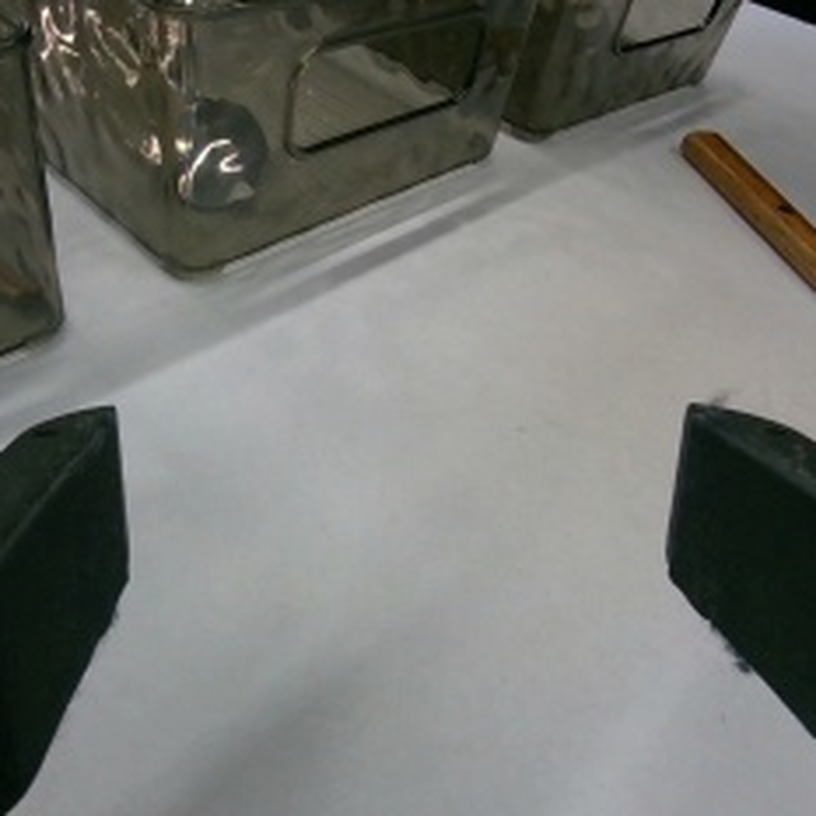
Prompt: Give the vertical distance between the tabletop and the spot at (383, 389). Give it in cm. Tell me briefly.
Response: Its height is 0.0 centimeters.

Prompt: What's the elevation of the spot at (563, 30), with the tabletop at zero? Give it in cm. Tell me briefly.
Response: It's 4.7 centimeters up.

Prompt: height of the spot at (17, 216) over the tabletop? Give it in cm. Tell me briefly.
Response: Its height is 3.9 centimeters.

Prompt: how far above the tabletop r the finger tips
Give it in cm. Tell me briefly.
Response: The drop is 5.6 centimeters.

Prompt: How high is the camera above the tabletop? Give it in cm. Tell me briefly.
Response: It's 14.1 centimeters up.

